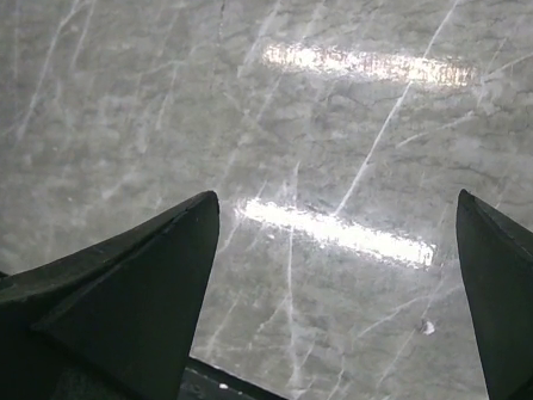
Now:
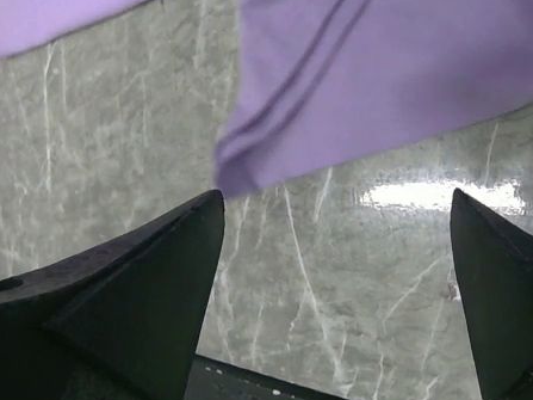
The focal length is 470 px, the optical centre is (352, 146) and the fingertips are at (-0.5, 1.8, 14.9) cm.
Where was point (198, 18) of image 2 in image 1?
[256, 36]
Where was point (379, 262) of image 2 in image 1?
[366, 288]
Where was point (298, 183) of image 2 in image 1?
[309, 203]
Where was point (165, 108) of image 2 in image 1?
[191, 100]
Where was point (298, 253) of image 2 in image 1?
[289, 264]
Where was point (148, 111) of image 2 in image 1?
[171, 98]
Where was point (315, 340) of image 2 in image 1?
[280, 345]
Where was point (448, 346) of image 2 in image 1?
[407, 371]
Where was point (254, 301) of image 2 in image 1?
[228, 297]
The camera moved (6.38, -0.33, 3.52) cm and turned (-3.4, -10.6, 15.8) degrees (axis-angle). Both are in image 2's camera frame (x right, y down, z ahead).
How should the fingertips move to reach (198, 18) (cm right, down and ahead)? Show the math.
Same point in image 1: (256, 36)
Lens distortion: small
Without the rotation = (256, 36) rotated by (3.4, 10.6, -15.8) degrees = (313, 28)
Shift in x = 313 − 198 = 115 px
Pixels from centre = 313 − 352 = -39 px
Depth = (focal length × move right − pixels from centre × move ahead) ÷ shift = (470 × 6.38 − (-39) × 3.52) ÷ 115 = (2998.6 − (-137.28)) ÷ 115 = 3135.88 ÷ 115 = 27.3 cm
Right of the camera = (x − centre x) × depth ÷ focal length = (198 − 352) × 27.3 ÷ 470 = -8.9 cm
Down from the camera = (y − centre y) × depth ÷ focal length = (18 − 146) × 27.3 ÷ 470 = -7.4 cm
From the fingertips = (right, down, depth) − fingertips = (-8.9, -7.4, 27.3) − (-0.5, 1.8, 14.9) = (-8.4, -9.2, 12.4) cm
Between the fingers? no
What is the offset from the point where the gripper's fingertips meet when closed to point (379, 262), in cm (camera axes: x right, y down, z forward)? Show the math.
Same point in image 1: (366, 288)
Lens distortion: small
Without the rotation = (366, 288) rotated by (3.4, 10.6, -15.8) degrees = (488, 241)
Shift in x = 488 − 379 = 109 px
Pixels from centre = 488 − 352 = 136 px
Depth = (focal length × move right − pixels from centre × move ahead) ÷ shift = (470 × 6.38 − 136 × 3.52) ÷ 109 = (2998.6 − 478.72) ÷ 109 = 2519.88 ÷ 109 = 23.1 cm
Right of the camera = (x − centre x) × depth ÷ focal length = (379 − 352) × 23.1 ÷ 470 = 1.3 cm
Down from the camera = (y − centre y) × depth ÷ focal length = (262 − 146) × 23.1 ÷ 470 = 5.7 cm
From the fingertips = (right, down, depth) − fingertips = (1.3, 5.7, 23.1) − (-0.5, 1.8, 14.9) = (1.8, 3.9, 8.2) cm
Between the fingers? no
